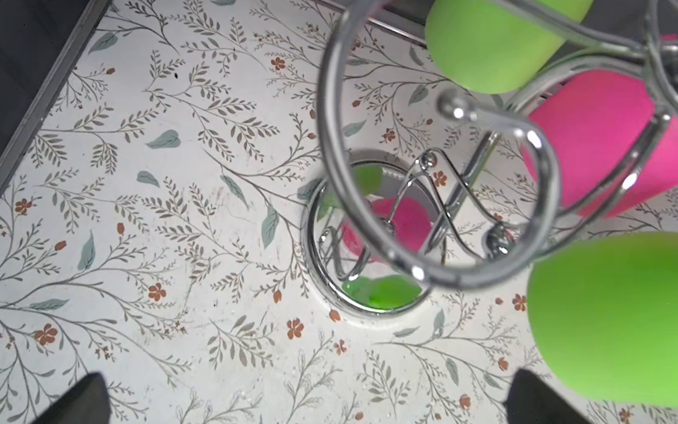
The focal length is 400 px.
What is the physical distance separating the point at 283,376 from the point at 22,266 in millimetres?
243

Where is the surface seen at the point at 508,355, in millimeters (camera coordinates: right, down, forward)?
(166, 130, 436)

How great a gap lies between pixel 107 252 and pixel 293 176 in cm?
18.4

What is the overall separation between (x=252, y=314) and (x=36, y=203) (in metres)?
0.216

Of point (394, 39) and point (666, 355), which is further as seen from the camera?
point (394, 39)

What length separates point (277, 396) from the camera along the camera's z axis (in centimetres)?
37.2

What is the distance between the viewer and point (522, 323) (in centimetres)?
44.6

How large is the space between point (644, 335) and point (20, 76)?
508mm

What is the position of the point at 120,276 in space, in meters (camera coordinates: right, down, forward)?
(-0.195, 0.053, 0.353)

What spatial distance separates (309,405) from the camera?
1.239 feet

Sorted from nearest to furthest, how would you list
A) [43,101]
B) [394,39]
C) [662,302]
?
[662,302]
[43,101]
[394,39]

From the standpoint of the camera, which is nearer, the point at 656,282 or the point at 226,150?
the point at 656,282

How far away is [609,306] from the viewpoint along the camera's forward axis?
8.33 inches

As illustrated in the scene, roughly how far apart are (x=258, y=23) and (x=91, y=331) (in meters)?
0.329

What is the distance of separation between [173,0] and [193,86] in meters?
0.099

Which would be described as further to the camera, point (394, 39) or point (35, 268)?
point (394, 39)

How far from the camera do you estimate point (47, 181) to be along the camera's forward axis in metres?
0.348

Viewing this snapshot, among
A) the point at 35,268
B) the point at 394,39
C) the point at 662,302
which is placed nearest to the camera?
the point at 662,302

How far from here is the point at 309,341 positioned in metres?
0.387

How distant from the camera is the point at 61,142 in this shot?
0.356 meters

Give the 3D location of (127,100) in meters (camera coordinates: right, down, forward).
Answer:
(-0.212, -0.104, 0.379)

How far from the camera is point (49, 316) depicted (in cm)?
33.3

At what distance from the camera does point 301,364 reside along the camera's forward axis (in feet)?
1.252
